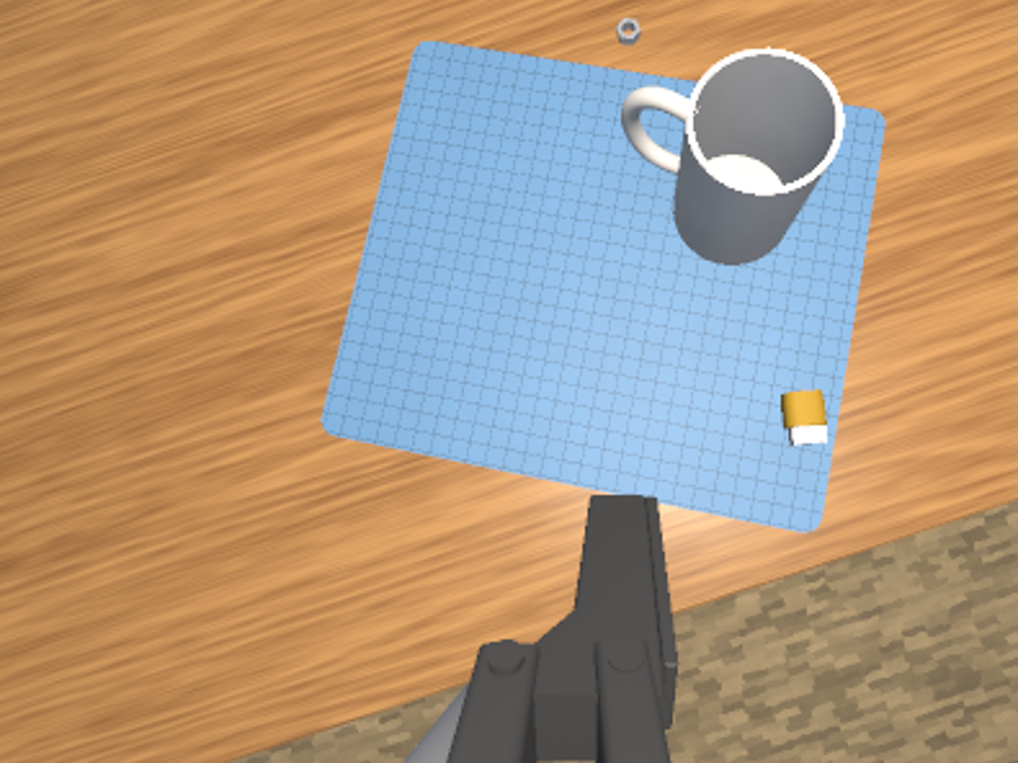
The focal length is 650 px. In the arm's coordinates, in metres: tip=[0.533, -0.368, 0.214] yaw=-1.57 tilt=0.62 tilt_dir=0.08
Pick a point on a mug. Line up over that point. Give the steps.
Mug: at (746, 140)
Spot straight below the gripper: (713, 492)
Offset right in the image: about 0.018 m
Offset up in the image: about 0.197 m
Image right, in the arm's axes = (cos(yaw), sin(yaw)) = (cos(-1.57), sin(-1.57)) = (0.001, -1.000)
Image up, in the arm's axes = (-sin(yaw), cos(yaw)) = (1.000, 0.001)
Move = offset right * image right + offset up * image up = 0.018 * (0.001, -1.000) + 0.197 * (1.000, 0.001) = (0.197, -0.018) m
Target = tip + move = (0.533, -0.368) + (0.197, -0.018) = (0.730, -0.386) m
Distance to move = sqrt(0.197^2 + (-0.018)^2) = 0.198 m
Already lined up (within 0.02 m)? 0.198 >= 0.02, so no
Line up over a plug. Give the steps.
Plug: at (805, 416)
Spot straight below the gripper: (713, 492)
Offset right in the image: about 0.047 m
Offset up in the image: about 0.041 m
Image right, in the arm's axes = (cos(yaw), sin(yaw)) = (cos(-1.57), sin(-1.57)) = (0.001, -1.000)
Image up, in the arm's axes = (-sin(yaw), cos(yaw)) = (1.000, 0.001)
Move = offset right * image right + offset up * image up = 0.047 * (0.001, -1.000) + 0.041 * (1.000, 0.001) = (0.041, -0.047) m
Target = tip + move = (0.533, -0.368) + (0.041, -0.047) = (0.574, -0.415) m
Distance to move = sqrt(0.041^2 + (-0.047)^2) = 0.062 m
Already lined up (within 0.02 m)? 0.062 >= 0.02, so no
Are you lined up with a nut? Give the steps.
Nut: at (627, 27)
Spot straight below the gripper: (713, 492)
Offset right in the image: about -0.050 m
Offset up in the image: about 0.282 m
Image right, in the arm's axes = (cos(yaw), sin(yaw)) = (cos(-1.57), sin(-1.57)) = (0.001, -1.000)
Image up, in the arm's axes = (-sin(yaw), cos(yaw)) = (1.000, 0.001)
Move = offset right * image right + offset up * image up = -0.050 * (0.001, -1.000) + 0.282 * (1.000, 0.001) = (0.282, 0.050) m
Target = tip + move = (0.533, -0.368) + (0.282, 0.050) = (0.815, -0.318) m
Distance to move = sqrt(0.282^2 + 0.050^2) = 0.286 m
Lined up (within 0.02 m)? 0.286 >= 0.02, so no
